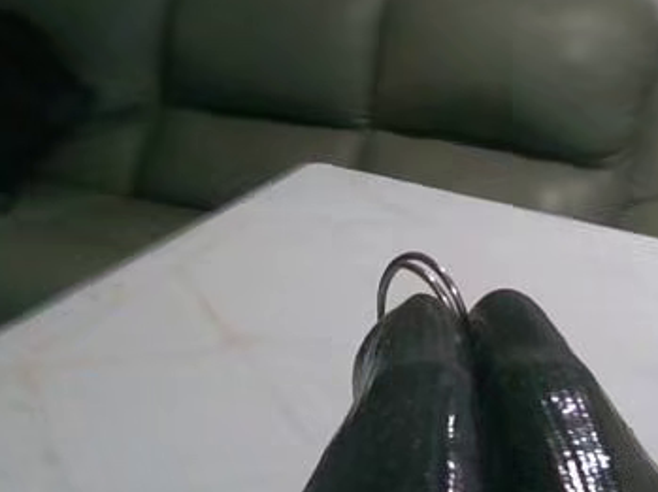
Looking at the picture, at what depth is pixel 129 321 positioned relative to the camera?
46.4 centimetres

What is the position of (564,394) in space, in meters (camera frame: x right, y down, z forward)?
(0.022, 0.014, 0.069)

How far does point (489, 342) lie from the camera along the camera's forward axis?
0.083m

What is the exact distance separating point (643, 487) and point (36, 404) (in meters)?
0.363

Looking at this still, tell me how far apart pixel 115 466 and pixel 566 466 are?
12.11 inches

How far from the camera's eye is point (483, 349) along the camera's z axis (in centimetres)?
8.2

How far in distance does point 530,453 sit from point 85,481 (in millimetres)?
300

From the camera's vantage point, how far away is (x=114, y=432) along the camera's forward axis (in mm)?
362

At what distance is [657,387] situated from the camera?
1.432ft

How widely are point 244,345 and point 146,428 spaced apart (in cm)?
9.4

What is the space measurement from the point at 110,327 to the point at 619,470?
0.422 meters

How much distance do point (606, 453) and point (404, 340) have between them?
0.025 meters

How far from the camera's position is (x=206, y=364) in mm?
424

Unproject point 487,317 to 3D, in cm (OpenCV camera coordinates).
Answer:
(1.9, 0.9, 9.0)

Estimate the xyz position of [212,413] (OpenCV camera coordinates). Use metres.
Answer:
(-0.058, 0.083, 0.382)

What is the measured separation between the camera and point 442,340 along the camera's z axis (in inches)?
3.19

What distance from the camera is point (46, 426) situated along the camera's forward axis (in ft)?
1.186

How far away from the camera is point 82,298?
19.24 inches
